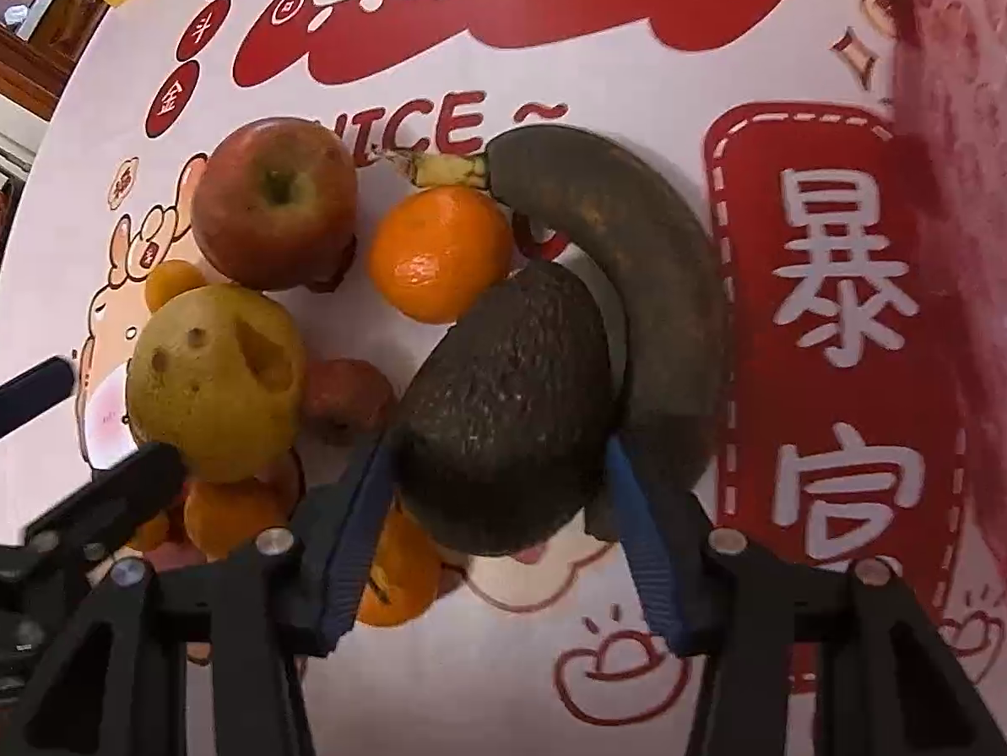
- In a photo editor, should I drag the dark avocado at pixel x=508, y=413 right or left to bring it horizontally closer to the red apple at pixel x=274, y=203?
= left
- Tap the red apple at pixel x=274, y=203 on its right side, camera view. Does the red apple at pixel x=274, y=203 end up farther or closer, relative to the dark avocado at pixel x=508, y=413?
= farther
